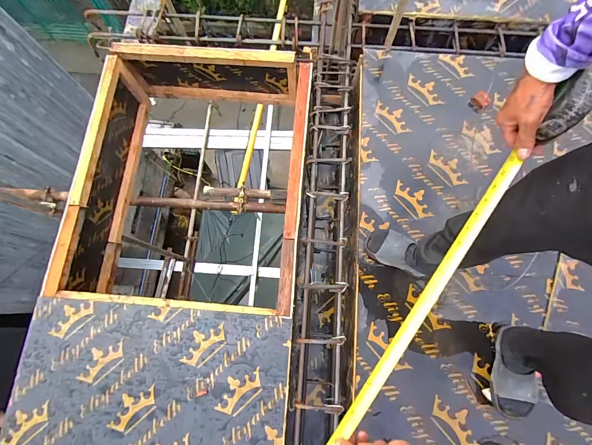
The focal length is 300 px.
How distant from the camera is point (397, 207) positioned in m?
1.077

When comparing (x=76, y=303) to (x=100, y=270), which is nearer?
(x=76, y=303)

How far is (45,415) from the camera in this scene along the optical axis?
3.114ft

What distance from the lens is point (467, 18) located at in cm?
129.8

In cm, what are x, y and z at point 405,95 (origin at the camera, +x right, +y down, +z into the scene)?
(42.6, -49.3, 118.0)

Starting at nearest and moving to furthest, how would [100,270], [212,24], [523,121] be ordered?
[523,121]
[100,270]
[212,24]

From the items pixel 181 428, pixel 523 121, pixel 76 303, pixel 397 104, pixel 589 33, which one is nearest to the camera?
pixel 589 33

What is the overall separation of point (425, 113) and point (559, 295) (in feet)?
2.516

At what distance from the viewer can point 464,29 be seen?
4.304 feet

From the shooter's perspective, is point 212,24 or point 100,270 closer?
point 100,270

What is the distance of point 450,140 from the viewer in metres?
1.136

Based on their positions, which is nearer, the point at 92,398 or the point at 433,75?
the point at 92,398

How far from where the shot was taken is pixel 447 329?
97.7cm

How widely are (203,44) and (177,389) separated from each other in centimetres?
134.9

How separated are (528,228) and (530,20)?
4.217ft

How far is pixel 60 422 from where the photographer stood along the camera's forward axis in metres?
0.943

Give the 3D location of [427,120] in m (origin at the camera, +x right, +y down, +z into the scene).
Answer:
(0.501, -0.390, 1.160)

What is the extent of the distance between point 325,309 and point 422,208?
55.4cm

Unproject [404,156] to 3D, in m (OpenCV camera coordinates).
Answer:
(0.398, -0.243, 1.119)

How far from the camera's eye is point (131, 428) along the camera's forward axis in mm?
924

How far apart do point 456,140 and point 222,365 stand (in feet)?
3.728

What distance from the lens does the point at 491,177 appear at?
1.084 meters

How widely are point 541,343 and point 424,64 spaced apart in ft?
3.454
